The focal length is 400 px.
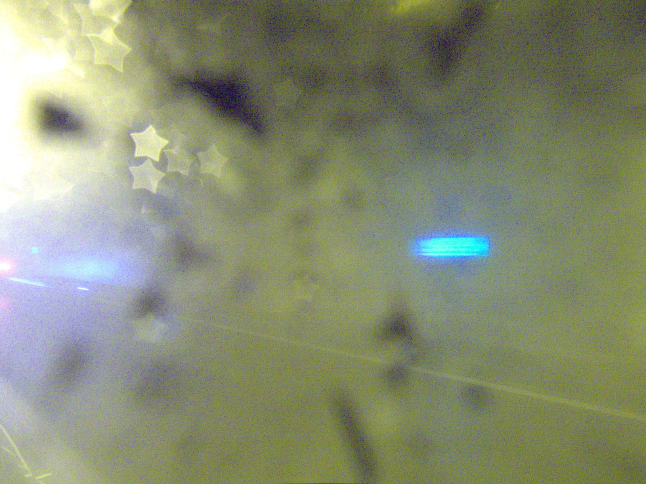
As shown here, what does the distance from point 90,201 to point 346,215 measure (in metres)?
13.5

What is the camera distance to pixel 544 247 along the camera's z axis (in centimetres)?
543

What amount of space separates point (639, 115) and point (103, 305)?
12.4m

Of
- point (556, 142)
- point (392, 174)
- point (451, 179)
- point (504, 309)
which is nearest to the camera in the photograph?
point (556, 142)

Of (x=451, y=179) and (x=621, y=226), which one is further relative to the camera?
(x=451, y=179)

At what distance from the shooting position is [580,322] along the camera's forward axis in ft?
16.5

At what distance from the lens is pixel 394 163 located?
703 centimetres

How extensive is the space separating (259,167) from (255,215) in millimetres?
1110

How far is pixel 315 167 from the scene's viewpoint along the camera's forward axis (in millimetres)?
8187

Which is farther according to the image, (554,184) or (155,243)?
(155,243)

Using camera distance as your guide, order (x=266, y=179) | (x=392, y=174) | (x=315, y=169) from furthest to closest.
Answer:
(x=266, y=179)
(x=315, y=169)
(x=392, y=174)

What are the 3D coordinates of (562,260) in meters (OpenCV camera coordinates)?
(3.17, 0.24, 5.28)

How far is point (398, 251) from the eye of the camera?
6935mm

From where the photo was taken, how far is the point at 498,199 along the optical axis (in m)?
5.85

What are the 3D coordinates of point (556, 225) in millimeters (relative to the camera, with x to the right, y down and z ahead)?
(3140, -217, 5365)

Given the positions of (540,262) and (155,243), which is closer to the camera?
(540,262)

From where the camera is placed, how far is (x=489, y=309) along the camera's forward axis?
5.76m

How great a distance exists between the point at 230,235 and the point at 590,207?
784 centimetres

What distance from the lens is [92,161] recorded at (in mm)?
14864

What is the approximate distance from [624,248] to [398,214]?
327 cm

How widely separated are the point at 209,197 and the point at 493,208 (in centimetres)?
755

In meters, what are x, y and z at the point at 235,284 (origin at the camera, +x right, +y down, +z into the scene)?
(-2.15, 1.01, 10.00)

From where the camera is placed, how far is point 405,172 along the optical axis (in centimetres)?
687
